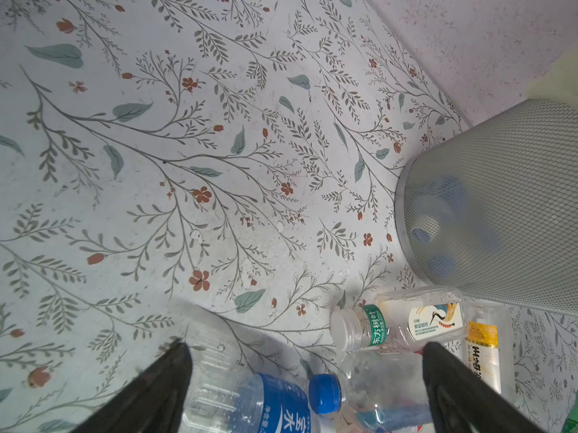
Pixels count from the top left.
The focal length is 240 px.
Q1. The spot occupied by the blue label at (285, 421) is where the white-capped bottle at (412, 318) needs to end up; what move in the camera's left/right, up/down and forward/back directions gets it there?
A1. Left: 13.0 centimeters / down: 4.3 centimeters / back: 7.9 centimeters

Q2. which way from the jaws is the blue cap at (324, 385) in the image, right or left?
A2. Right

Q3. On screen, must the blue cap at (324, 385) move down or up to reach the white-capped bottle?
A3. Up

